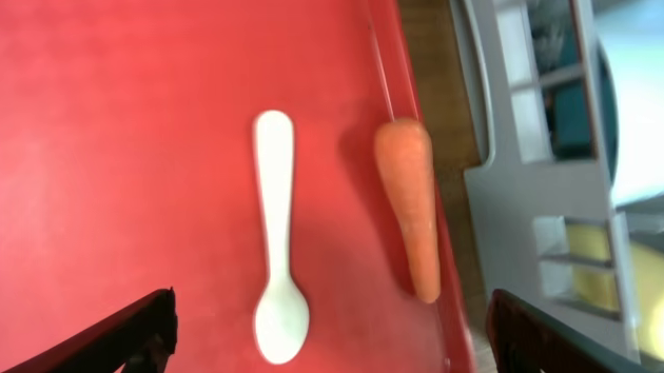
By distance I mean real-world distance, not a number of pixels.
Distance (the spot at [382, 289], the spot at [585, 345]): 18.6 centimeters
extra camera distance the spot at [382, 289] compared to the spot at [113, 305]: 5.7 centimeters
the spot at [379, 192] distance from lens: 24.3 centimeters
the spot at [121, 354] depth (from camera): 7.2 centimeters
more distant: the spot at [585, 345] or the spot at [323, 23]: the spot at [323, 23]
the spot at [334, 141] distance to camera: 23.2 centimeters
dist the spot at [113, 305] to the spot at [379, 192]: 17.5 centimeters
